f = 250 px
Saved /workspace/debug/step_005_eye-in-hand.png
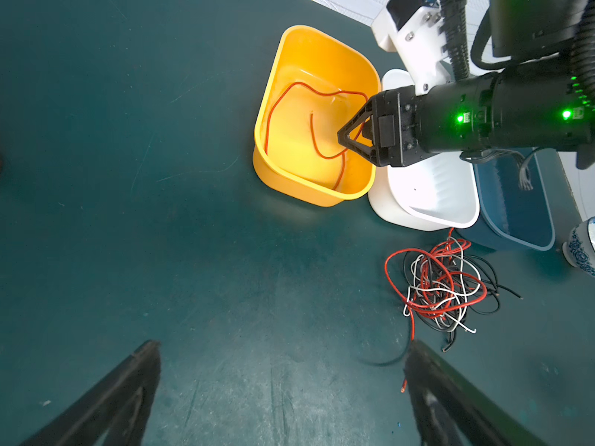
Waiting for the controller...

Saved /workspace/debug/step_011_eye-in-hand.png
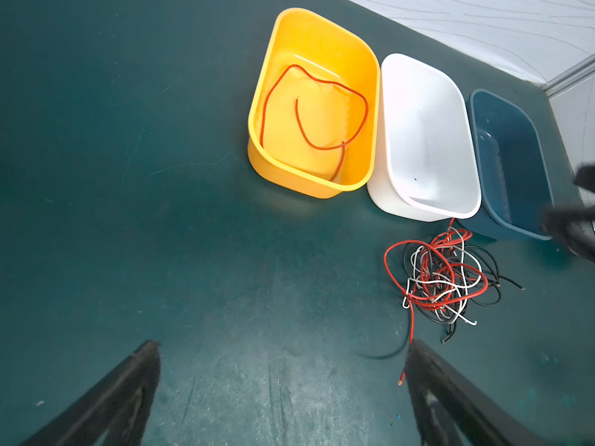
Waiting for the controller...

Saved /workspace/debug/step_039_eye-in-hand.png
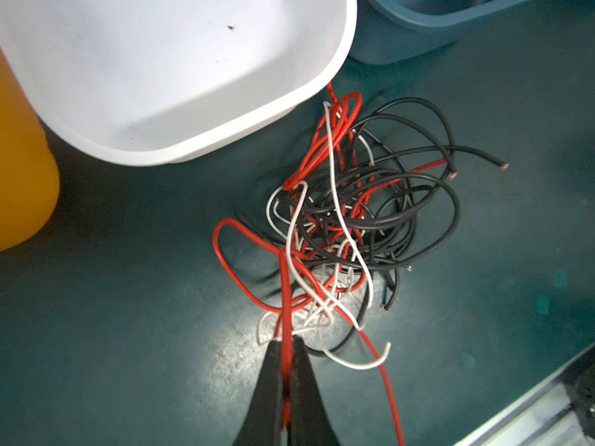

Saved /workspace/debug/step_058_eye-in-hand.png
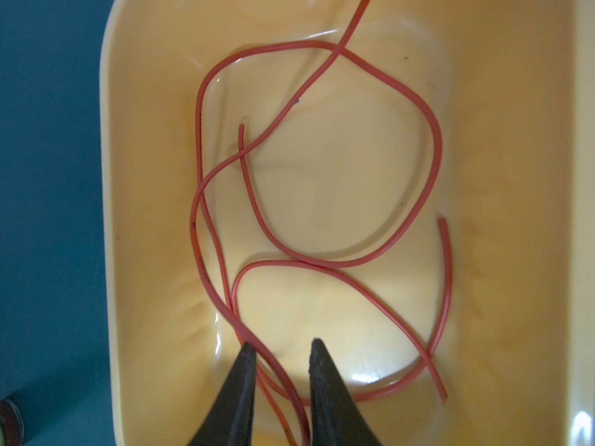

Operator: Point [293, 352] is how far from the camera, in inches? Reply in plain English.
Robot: 6.1 in or so.
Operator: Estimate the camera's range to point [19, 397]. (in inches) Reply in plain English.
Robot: Point [19, 397] sits about 9.9 in away.
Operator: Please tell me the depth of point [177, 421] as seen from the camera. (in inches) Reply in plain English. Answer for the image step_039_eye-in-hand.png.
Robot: About 7.2 in.
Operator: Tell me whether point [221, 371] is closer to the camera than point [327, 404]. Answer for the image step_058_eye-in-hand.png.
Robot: no
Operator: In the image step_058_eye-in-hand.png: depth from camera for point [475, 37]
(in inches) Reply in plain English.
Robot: It's roughly 3.8 in from the lens.
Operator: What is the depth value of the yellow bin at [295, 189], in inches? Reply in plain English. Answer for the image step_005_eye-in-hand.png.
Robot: About 12.4 in from the camera.
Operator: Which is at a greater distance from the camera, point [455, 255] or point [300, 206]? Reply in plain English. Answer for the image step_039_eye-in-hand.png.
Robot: That would be point [455, 255].
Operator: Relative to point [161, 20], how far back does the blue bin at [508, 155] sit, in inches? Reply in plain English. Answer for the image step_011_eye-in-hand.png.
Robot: Around 7.2 in, I think.
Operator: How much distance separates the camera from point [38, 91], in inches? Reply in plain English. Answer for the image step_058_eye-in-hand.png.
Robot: Around 8.5 in.
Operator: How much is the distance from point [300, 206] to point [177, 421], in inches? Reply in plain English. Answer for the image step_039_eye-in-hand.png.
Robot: Roughly 6.9 in in a straight line.
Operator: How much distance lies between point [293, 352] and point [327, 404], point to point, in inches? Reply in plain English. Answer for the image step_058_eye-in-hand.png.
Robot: Roughly 3.5 in in a straight line.
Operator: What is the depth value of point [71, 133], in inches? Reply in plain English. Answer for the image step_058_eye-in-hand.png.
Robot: Point [71, 133] sits about 8.1 in away.
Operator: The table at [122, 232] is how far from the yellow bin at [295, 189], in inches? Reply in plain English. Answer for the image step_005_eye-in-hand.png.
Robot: Straight line: 8.0 in.
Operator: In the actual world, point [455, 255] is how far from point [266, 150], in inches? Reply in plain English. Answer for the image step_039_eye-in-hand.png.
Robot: My estimate is 7.1 in.
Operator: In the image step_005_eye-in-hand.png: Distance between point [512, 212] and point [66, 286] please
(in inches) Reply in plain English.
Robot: Roughly 27.1 in.
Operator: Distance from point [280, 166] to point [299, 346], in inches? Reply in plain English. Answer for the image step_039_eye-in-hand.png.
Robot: Around 5.1 in.
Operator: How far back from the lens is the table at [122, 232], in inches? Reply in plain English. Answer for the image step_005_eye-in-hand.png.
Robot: 10.3 in, roughly.
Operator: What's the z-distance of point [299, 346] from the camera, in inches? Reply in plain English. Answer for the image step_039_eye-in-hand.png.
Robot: I'd estimate 3.6 in.
